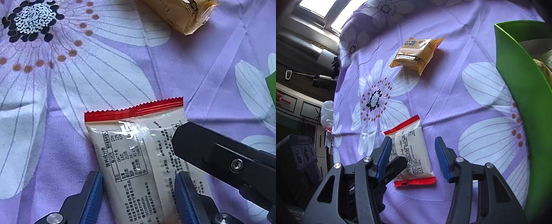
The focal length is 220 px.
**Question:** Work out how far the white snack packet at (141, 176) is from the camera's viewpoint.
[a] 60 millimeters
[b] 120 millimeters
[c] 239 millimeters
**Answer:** b

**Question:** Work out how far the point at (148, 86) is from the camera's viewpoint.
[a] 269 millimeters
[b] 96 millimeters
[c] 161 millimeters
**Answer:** c

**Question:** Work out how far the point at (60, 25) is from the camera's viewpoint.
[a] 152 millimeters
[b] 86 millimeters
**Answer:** a

